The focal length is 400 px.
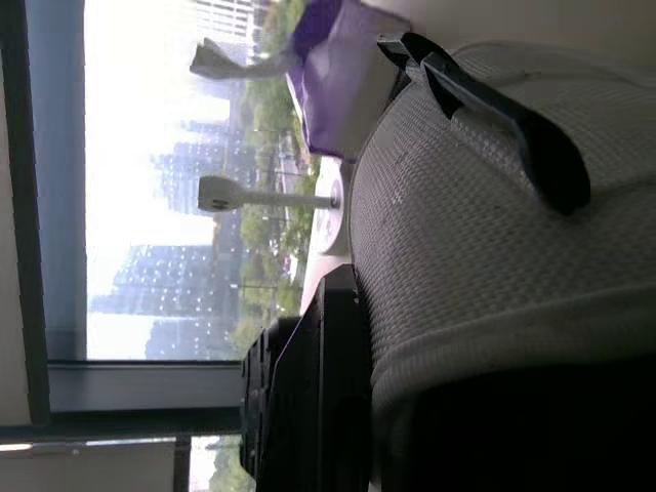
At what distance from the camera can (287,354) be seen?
69 millimetres

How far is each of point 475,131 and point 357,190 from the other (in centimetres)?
4.0

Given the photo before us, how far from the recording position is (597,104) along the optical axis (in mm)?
70

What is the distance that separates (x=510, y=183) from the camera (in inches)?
2.39

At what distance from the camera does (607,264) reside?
0.05 m

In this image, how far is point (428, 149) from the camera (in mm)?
75

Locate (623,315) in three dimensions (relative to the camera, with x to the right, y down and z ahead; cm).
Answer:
(3.8, 0.9, 5.2)

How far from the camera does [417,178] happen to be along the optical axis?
0.239 feet

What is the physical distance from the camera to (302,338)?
69 mm

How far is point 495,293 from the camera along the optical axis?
0.06 meters

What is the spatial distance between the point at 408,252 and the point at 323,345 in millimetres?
21

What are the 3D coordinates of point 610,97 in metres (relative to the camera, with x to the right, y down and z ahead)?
(0.051, -0.027, 0.072)

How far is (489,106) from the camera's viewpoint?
6.0 centimetres

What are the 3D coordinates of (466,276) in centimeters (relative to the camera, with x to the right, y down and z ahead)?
(2.0, 0.4, 5.7)

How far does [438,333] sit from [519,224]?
2.0cm

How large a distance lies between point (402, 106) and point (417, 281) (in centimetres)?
5.0

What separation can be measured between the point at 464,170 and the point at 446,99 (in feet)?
0.05
